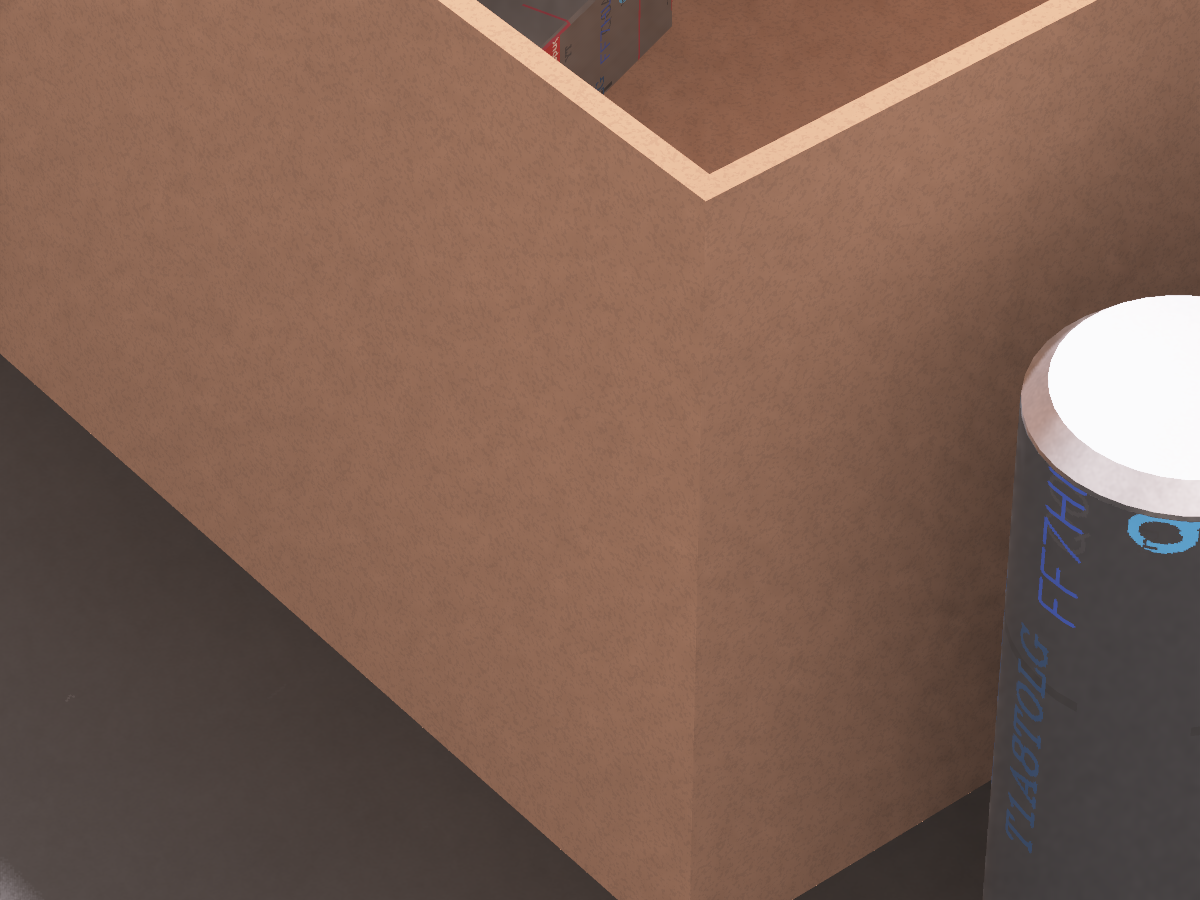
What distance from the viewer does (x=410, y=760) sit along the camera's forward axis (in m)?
0.956

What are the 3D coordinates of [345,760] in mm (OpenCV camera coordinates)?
(-46, 56, 956)

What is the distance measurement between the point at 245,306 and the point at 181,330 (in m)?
0.029

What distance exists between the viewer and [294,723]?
3.158 ft

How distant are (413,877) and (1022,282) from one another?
158 millimetres

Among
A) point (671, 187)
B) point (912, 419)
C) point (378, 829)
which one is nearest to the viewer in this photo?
point (671, 187)

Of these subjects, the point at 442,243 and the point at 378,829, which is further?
the point at 378,829

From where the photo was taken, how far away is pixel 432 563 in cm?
93.1

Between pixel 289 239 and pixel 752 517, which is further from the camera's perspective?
pixel 289 239

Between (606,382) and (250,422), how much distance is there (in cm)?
12.9

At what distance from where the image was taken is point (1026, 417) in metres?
0.829

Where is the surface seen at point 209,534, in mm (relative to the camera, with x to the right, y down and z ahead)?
(-74, 16, 1000)

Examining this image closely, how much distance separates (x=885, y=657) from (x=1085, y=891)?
6.1cm

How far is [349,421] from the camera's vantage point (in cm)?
93.3

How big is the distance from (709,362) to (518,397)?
0.197ft

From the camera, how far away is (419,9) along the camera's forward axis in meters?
0.851

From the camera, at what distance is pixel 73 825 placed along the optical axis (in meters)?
0.943

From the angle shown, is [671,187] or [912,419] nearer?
[671,187]

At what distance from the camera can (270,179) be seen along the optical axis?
0.917 m

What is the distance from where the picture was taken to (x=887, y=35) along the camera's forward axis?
111.6 cm

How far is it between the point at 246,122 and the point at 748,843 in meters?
0.153

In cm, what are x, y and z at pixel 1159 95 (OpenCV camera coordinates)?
(9.3, -5.9, 87.2)

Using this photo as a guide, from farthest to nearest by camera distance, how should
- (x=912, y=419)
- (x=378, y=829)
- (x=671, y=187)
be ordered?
(x=378, y=829), (x=912, y=419), (x=671, y=187)
